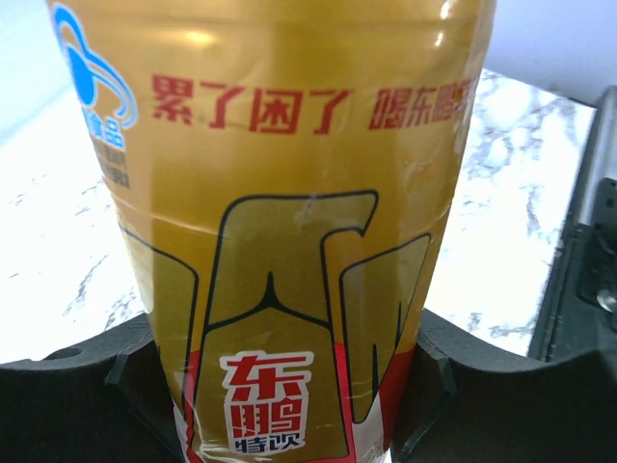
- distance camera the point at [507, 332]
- approximately 0.419 m
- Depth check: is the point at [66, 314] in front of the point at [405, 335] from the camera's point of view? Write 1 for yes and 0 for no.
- 0
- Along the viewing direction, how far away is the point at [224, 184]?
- approximately 0.055 m
